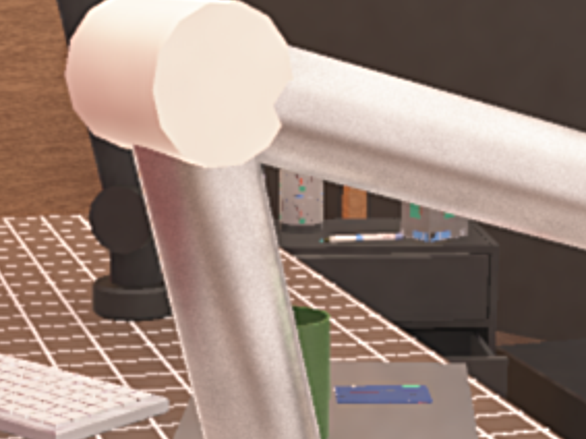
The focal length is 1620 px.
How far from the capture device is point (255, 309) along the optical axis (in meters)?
0.81

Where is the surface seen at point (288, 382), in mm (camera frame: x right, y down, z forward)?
(-2, 84, 829)

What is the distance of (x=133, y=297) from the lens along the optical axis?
171.6cm

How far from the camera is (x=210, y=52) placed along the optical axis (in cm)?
75.5

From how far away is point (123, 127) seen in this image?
2.567ft

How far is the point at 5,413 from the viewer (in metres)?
1.36

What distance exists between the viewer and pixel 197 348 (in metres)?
0.82

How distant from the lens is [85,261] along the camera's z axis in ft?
6.63

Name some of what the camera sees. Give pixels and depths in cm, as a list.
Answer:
- card (382, 394): 146.1 cm

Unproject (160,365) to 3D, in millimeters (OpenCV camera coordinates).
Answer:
(-128, 141, 1557)

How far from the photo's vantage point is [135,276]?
1.73 m
